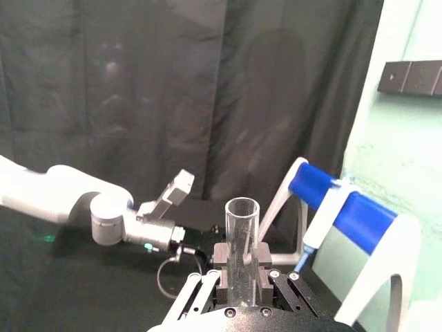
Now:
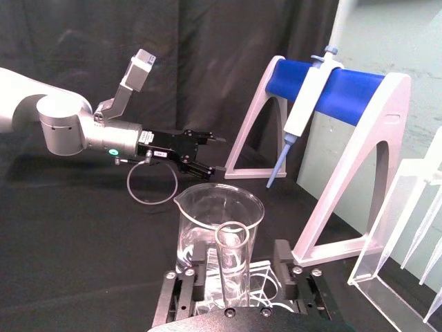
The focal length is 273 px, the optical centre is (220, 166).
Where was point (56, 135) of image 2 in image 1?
[102, 229]
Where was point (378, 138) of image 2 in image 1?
[392, 271]
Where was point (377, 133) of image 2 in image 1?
[390, 267]
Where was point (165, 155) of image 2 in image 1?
[193, 252]
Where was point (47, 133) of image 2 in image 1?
[95, 226]
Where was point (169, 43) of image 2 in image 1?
[203, 125]
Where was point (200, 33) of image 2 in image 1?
[232, 117]
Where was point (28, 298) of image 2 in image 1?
out of view
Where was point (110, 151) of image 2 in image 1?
[145, 244]
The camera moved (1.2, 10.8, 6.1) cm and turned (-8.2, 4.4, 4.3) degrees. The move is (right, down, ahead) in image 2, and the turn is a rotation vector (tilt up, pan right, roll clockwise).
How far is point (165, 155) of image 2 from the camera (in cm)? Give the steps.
Match in image 1: (193, 252)
Lens distortion: small
Corrected for the turn = (193, 252) rotated by (8.2, -4.4, -4.3) degrees = (178, 214)
Parallax in y = 214 − 155 = 59 px
Pixels from centre = 214 − 166 = 48 px
Depth = (focal length × move down − pixels from centre × move ahead) / parallax = (273 × 10.8 − 48 × 6.1) / 59 = (2948.4 − 292.8) / 59 = 2655.6 / 59 = 45.0 cm
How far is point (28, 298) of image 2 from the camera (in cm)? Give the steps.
Match in image 1: out of view, so can't triangulate
Depth by eye ≈ 29.4 cm
